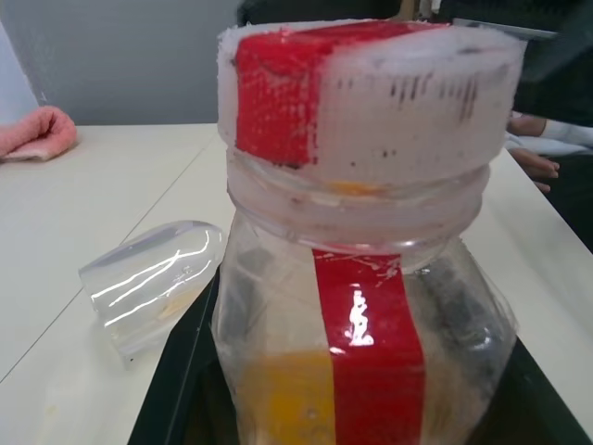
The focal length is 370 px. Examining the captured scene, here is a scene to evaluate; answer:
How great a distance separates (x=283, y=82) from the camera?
62 millimetres

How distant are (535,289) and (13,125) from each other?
691 millimetres

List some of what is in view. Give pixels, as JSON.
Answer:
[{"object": "wine glass", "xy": [152, 283]}]

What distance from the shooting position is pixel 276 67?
0.202ft

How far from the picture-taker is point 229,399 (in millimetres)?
63

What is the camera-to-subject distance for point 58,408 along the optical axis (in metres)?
0.207

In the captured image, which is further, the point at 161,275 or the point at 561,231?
the point at 561,231

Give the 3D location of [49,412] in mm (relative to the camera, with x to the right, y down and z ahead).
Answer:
(-144, 110, 206)

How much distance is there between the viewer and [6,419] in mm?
205

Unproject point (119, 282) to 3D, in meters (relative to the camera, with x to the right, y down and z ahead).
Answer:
(-0.106, 0.035, 0.214)

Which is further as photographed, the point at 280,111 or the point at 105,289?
the point at 105,289

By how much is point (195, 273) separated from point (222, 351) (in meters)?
0.176

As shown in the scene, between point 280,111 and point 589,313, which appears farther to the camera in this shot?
point 589,313

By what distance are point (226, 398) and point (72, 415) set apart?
0.199 m

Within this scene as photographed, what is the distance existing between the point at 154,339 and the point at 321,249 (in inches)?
7.85

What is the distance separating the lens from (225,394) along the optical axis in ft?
0.205

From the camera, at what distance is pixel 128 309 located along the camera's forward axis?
215 mm

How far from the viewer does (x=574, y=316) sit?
0.803 feet
